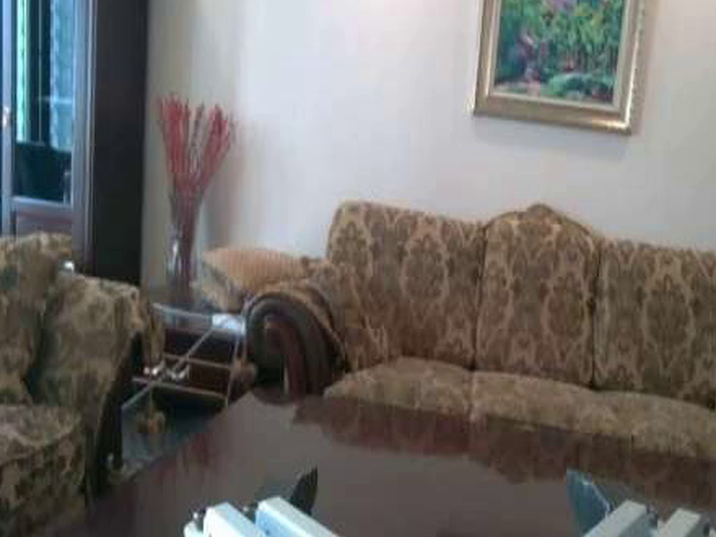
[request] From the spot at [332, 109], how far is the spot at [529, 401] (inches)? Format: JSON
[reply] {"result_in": 63.3}
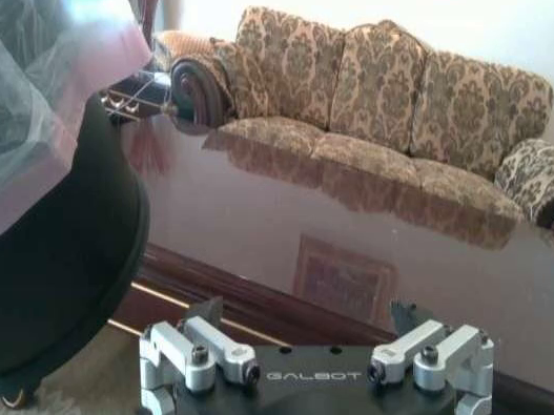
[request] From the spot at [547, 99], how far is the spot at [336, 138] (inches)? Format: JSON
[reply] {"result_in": 49.5}
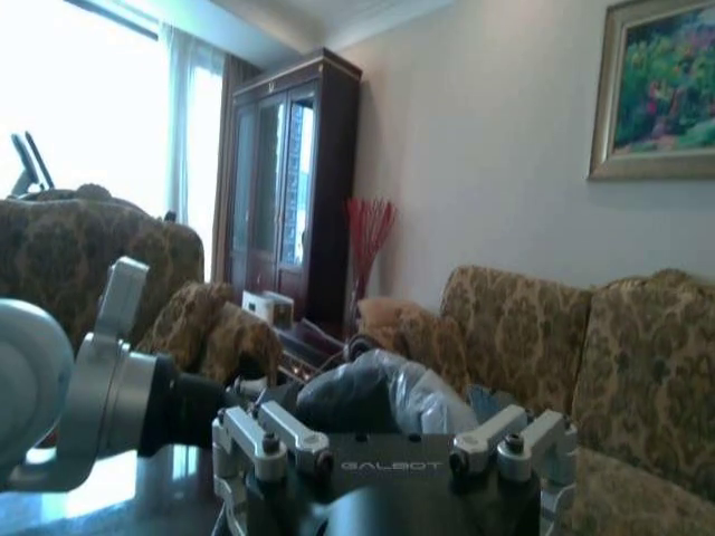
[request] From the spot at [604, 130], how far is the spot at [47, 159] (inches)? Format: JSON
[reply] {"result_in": 163.0}
